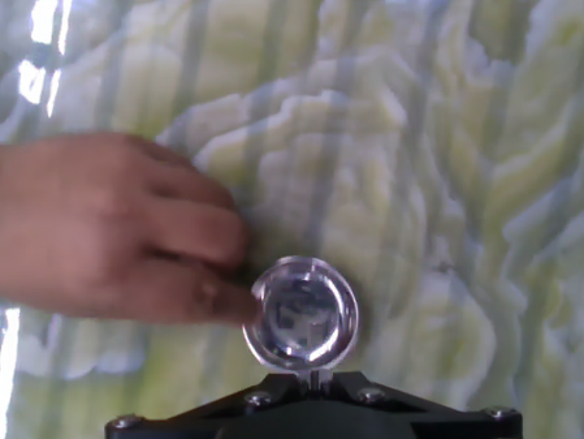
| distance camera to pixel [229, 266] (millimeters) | 266 |
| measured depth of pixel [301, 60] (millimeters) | 304 |
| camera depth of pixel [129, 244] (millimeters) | 233 |
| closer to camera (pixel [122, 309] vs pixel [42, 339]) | pixel [122, 309] |
